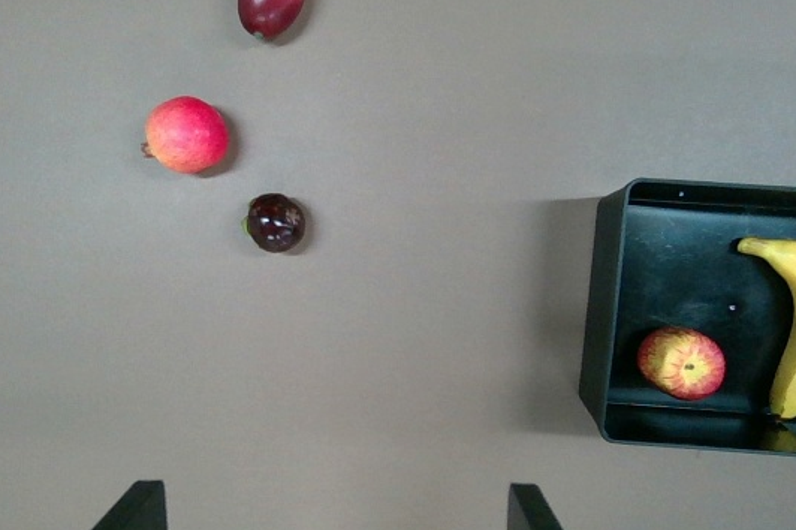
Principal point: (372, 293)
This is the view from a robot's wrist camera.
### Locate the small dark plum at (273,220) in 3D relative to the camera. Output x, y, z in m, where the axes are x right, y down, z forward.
(-0.099, -0.073, 0.578)

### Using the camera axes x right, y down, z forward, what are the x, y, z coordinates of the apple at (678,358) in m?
(0.295, 0.062, 0.557)

